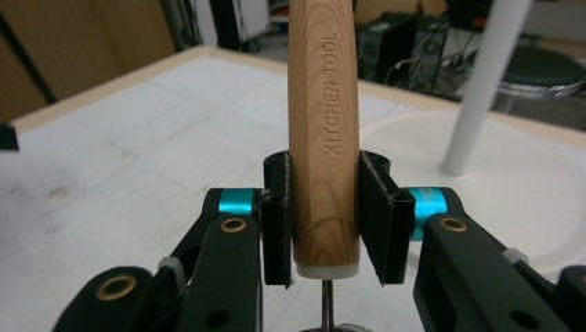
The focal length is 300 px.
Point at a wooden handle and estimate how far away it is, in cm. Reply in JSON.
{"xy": [322, 46], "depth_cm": 9.7}
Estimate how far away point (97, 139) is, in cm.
38.3
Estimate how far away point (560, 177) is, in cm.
25.1
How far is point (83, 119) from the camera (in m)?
0.427
